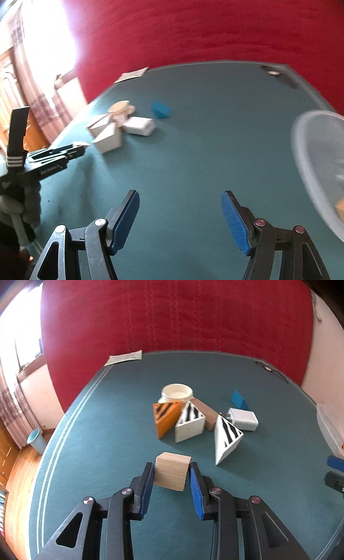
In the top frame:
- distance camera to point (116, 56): 67.3 cm.
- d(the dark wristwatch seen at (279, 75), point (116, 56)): 75.4 cm.
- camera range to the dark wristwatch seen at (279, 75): 34.7 cm.
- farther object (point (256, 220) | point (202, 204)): Point (202, 204).
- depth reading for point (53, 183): 23.0 cm.
